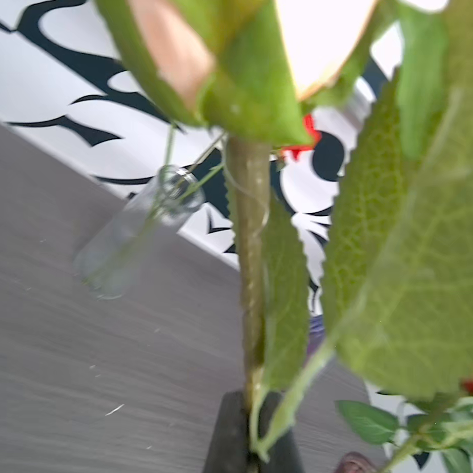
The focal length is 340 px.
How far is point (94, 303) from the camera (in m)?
0.485
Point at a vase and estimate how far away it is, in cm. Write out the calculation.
Pixel: (108, 262)
Opposite edges: (87, 287), (192, 174)
Size in the image = √((192 − 87)² + (287 − 174)²) = 154 px
True size ≈ 21.7 cm
Depth = focal length × true size ÷ size in the image = 340 × 21.7 ÷ 154 = 47.9 cm
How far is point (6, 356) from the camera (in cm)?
37.5
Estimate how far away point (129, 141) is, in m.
0.617
